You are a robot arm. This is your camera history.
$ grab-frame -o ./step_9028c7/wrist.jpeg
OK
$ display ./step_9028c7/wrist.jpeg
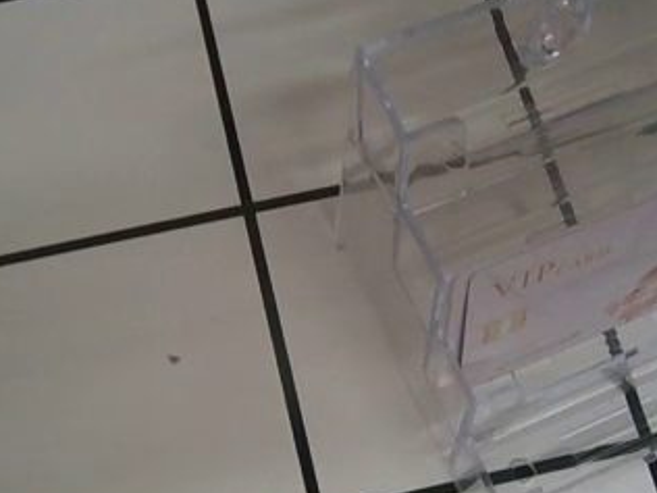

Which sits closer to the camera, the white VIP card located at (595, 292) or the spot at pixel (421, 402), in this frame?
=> Closer: the white VIP card located at (595, 292)
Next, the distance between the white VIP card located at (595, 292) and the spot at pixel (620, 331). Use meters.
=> They're about 0.053 m apart.
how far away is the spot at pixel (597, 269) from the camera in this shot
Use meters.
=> Estimated at 0.200 m.
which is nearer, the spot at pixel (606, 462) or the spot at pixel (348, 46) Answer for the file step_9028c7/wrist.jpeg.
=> The spot at pixel (606, 462) sits closer.
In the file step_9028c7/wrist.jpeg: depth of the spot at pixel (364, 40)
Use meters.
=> It's 0.293 m away.
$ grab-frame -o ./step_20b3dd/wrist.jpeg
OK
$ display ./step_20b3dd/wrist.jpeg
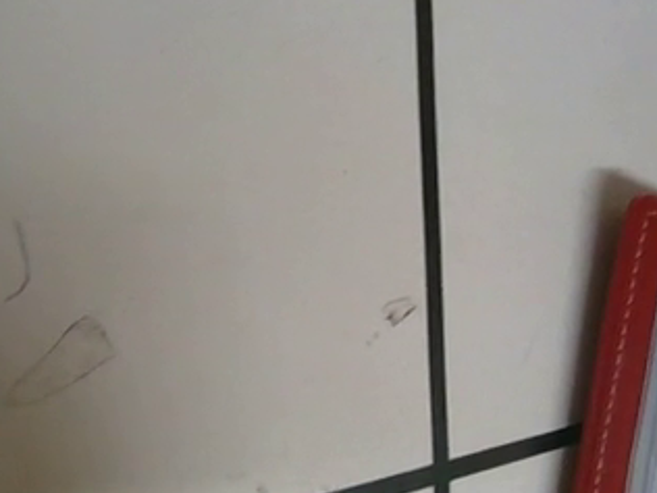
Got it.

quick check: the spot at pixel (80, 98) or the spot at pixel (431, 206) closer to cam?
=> The spot at pixel (80, 98) is in front.
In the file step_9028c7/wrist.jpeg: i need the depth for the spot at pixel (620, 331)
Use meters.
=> That's 0.254 m.
